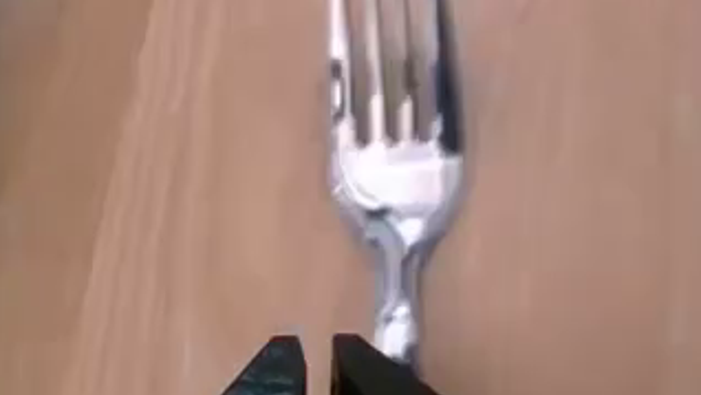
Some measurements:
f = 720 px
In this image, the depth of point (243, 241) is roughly 16 cm.
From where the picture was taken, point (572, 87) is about 15 cm away.
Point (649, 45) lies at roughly 15 cm from the camera.
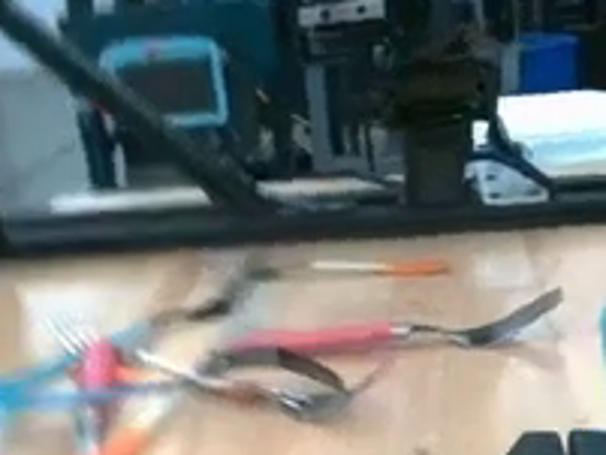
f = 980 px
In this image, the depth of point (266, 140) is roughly 276 cm.
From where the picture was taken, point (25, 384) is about 56 cm away.
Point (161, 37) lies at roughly 271 cm from the camera.
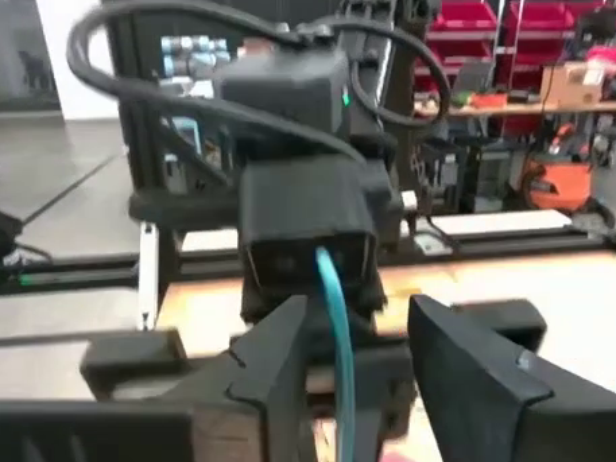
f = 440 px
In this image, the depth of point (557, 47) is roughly 381 cm.
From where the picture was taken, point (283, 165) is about 16 cm away.
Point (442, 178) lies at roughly 282 cm from the camera.
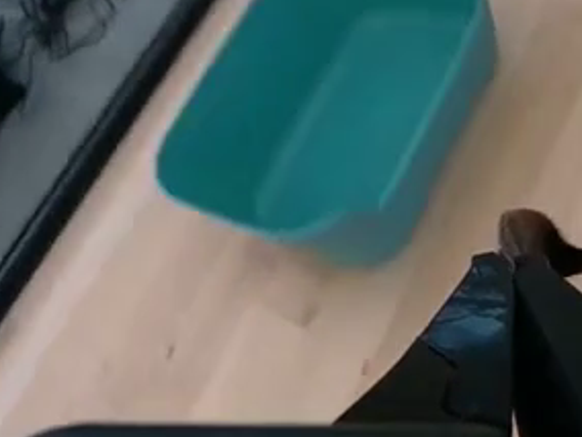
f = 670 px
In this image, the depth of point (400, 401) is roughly 6 cm.
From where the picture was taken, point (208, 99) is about 41 cm away.
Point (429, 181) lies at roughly 36 cm from the camera.
